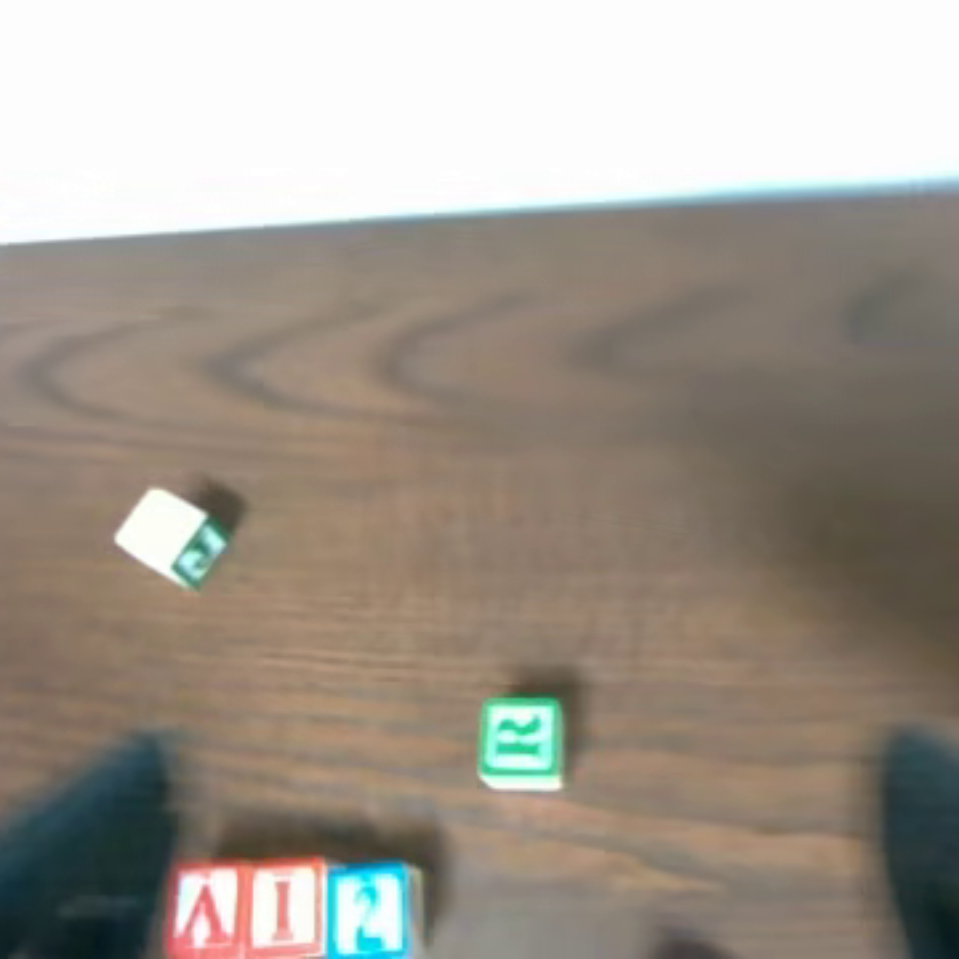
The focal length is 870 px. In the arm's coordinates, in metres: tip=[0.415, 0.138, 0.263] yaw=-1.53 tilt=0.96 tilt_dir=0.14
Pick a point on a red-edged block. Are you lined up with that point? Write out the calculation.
Red-edged block: at (286, 880)
Spot straight below the gripper: (608, 919)
Gap right in the image: about -0.117 m
Gap up in the image: about 0.011 m
Image right, in the arm's axes = (cos(yaw), sin(yaw)) = (cos(-1.53), sin(-1.53)) = (0.041, -0.999)
Image up, in the arm's axes = (-sin(yaw), cos(yaw)) = (0.999, 0.041)
Move = gap right * image right + gap up * image up = -0.117 * (0.041, -0.999) + 0.011 * (0.999, 0.041) = (0.006, 0.117) m
Goal = tip + move = (0.415, 0.138) + (0.006, 0.117) = (0.421, 0.255) m
Distance to move = sqrt(0.006^2 + 0.117^2) = 0.117 m
Lined up (within 0.02 m)? 0.117 >= 0.02, so no
